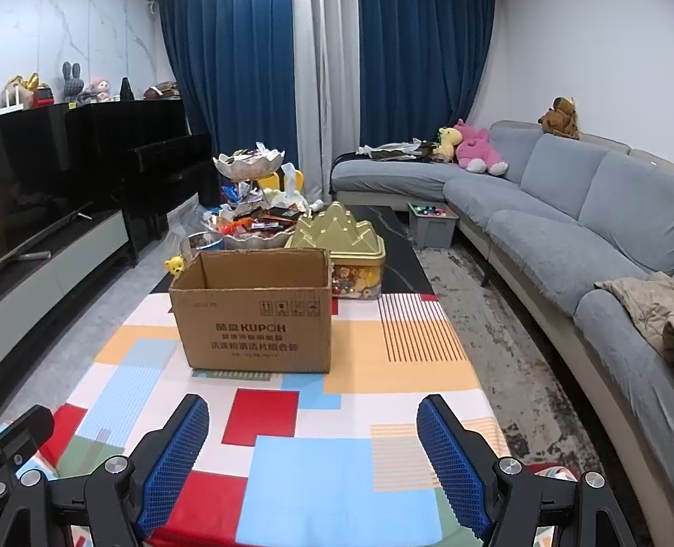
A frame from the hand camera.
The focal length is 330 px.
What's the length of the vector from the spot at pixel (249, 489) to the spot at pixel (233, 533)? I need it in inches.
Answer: 2.4 in
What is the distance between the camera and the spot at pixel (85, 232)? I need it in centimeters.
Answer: 131.7 cm
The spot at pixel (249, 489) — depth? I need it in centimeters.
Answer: 31.1 cm
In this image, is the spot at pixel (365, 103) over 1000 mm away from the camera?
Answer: Yes
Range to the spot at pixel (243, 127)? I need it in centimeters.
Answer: 257.5 cm
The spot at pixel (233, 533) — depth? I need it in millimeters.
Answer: 257 mm
